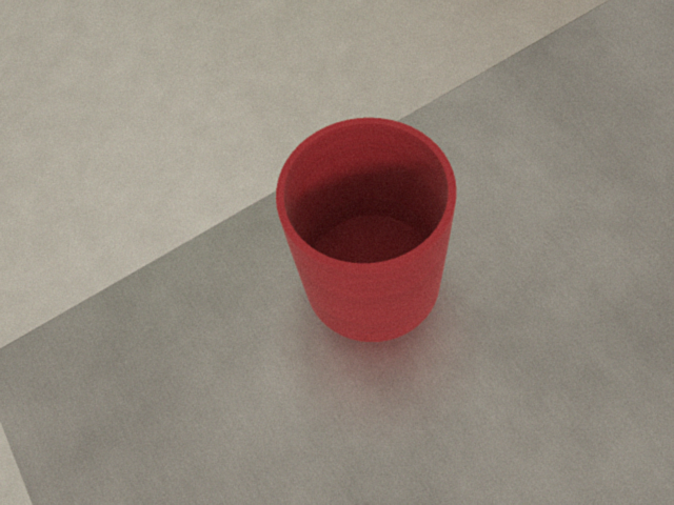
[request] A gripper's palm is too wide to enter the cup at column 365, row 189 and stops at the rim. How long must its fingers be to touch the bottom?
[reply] 0.062 m
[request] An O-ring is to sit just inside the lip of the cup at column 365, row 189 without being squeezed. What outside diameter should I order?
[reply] 0.054 m
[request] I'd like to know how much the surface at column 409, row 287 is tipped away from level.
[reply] 89°
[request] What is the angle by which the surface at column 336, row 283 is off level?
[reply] 89°
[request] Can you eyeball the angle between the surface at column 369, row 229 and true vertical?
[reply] 90°
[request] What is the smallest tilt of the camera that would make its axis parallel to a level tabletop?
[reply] 63°
